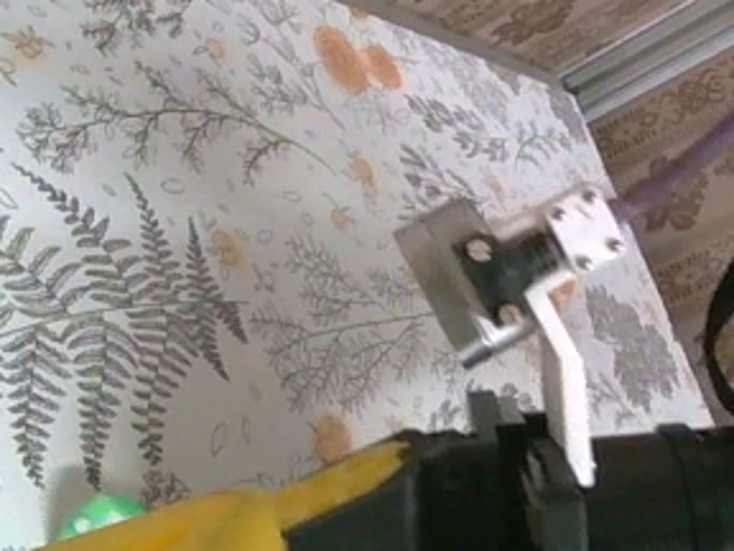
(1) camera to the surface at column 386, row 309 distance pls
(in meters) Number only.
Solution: 0.447
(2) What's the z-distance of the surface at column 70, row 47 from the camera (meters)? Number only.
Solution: 0.359
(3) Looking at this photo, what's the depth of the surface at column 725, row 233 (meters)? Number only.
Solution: 0.802
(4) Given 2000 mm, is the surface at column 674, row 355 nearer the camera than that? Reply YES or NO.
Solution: YES
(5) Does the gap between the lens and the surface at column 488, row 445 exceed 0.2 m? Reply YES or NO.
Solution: YES
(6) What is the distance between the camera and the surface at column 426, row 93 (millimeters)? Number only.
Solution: 572
